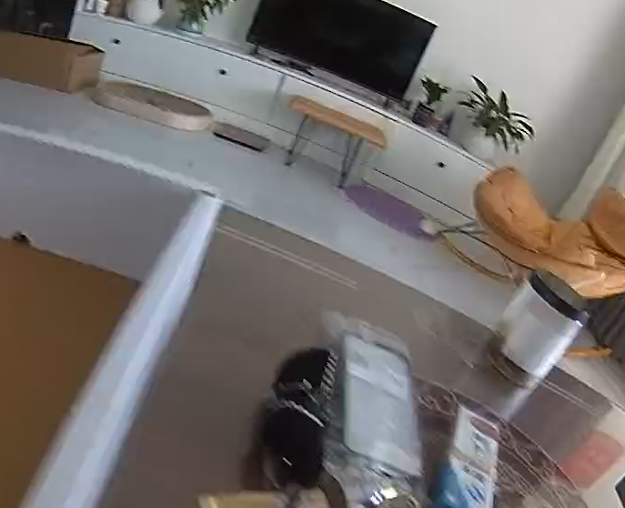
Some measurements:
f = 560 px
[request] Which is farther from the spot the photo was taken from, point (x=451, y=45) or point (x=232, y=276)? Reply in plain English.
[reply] Point (x=451, y=45) is further away.
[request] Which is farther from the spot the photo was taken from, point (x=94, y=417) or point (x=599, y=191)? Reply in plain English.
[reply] Point (x=599, y=191) is further away.
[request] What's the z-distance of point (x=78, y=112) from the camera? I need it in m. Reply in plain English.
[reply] Looks like 2.50 meters.
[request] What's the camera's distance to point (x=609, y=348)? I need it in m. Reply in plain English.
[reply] It's 2.64 meters away.
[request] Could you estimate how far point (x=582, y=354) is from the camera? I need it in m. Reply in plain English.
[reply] Roughly 2.34 meters.
